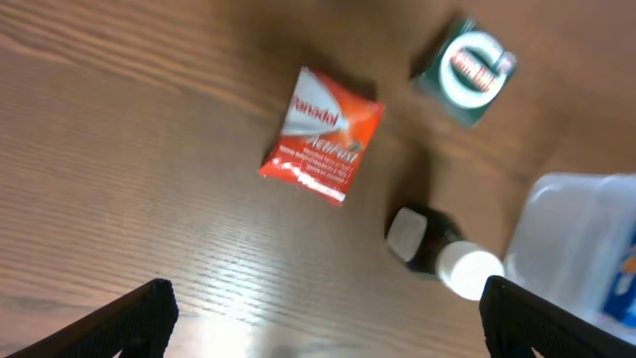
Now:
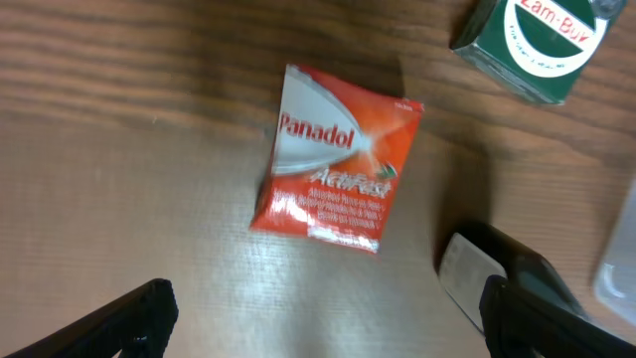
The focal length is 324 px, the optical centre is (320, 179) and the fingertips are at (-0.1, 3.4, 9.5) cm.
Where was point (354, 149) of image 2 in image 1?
[337, 127]
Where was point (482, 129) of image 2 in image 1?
[427, 140]
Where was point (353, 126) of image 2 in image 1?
[338, 112]
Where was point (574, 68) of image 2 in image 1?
[484, 103]
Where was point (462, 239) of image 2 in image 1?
[405, 208]
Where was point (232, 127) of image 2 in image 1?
[255, 107]
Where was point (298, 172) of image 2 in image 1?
[298, 135]
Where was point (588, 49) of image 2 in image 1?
[493, 92]
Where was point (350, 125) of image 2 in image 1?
[337, 111]
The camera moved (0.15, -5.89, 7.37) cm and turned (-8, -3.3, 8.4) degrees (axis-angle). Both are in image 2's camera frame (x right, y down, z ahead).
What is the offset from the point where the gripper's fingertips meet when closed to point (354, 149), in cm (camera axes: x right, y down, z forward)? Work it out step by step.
Same point in image 1: (337, 127)
Lens distortion: small
With the camera's turn undone = (337, 127) rotated by (8, 3.3, -8.4) degrees = (345, 76)
Disparity in y = 76 - 149 = -73 px
Pixels from centre = 76 - 179 = -103 px
Depth = (focal length * move down - pixels from centre * move ahead) / disparity = (324 * (-5.89) - (-103) * 7.37) / (-73) = (-1908.36 - (-759.11)) / (-73) = -1149.25 / (-73) = 15.7 cm
Right of the camera = (x - centre x) * depth / focal length = (354 - 320) * 15.7 / 324 = 1.6 cm
Down from the camera = (y - centre y) * depth / focal length = (149 - 179) * 15.7 / 324 = -1.5 cm
From the fingertips = (right, down, depth) - fingertips = (1.6, -1.5, 15.7) - (-0.1, 3.4, 9.5) = (1.7, -4.9, 6.2) cm
Between the fingers? no
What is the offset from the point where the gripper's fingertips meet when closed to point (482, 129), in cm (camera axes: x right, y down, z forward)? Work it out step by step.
Same point in image 1: (427, 140)
Lens distortion: small
With the camera's turn undone = (427, 140) rotated by (8, 3.3, -8.4) degrees = (441, 74)
Disparity in y = 74 - 129 = -55 px
Pixels from centre = 74 - 179 = -105 px
Depth = (focal length * move down - pixels from centre * move ahead) / disparity = (324 * (-5.89) - (-105) * 7.37) / (-55) = (-1908.36 - (-773.85)) / (-55) = -1134.51 / (-55) = 20.6 cm
Right of the camera = (x - centre x) * depth / focal length = (482 - 320) * 20.6 / 324 = 10.3 cm
Down from the camera = (y - centre y) * depth / focal length = (129 - 179) * 20.6 / 324 = -3.2 cm
From the fingertips = (right, down, depth) - fingertips = (10.3, -3.2, 20.6) - (-0.1, 3.4, 9.5) = (10.4, -6.6, 11.1) cm
Between the fingers? no
